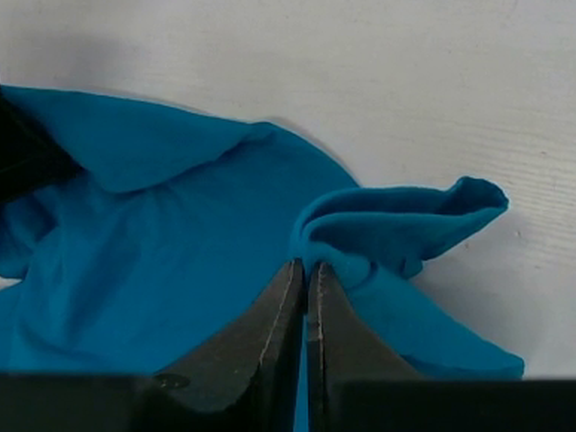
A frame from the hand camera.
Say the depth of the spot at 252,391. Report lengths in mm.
Depth: 72 mm.

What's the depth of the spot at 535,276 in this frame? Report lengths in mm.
Depth: 318 mm.

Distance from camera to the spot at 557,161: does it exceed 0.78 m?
no

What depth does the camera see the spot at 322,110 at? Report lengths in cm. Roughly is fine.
About 38 cm from the camera.

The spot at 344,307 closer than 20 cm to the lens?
yes

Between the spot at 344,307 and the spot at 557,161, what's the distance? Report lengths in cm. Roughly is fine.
26 cm or so.

